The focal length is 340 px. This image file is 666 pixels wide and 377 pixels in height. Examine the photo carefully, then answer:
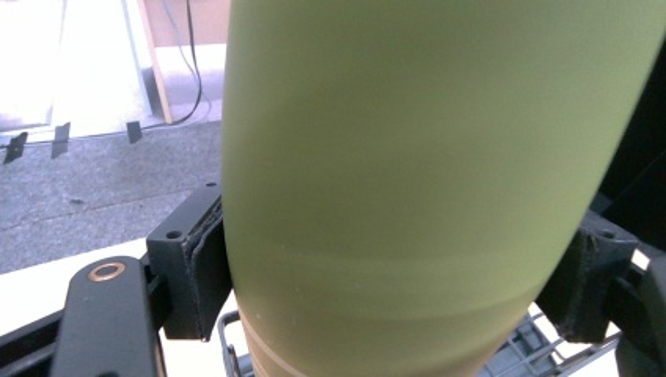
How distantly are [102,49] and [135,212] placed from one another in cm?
89.2

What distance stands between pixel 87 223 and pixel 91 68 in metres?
0.883

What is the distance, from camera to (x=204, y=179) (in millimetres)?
1278

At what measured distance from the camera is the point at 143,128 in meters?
1.446

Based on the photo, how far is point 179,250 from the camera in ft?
0.228

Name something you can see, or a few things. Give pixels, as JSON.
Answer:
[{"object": "bottle", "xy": [409, 189]}]

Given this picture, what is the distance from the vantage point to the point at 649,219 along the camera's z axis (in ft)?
2.914

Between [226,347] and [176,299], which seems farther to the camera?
[226,347]

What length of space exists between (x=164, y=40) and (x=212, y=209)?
1534 millimetres

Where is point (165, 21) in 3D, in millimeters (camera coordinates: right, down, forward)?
(-646, -647, 1305)

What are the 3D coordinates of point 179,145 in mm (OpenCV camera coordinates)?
(-629, -178, 1394)

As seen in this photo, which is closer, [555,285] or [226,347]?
[555,285]

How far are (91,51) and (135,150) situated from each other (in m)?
0.577

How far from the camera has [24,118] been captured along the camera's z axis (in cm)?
139.8

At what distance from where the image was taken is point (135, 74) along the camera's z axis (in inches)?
64.67

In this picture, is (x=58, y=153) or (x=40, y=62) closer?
(x=58, y=153)

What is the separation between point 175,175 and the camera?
1.275 metres

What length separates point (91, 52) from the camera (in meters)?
1.516
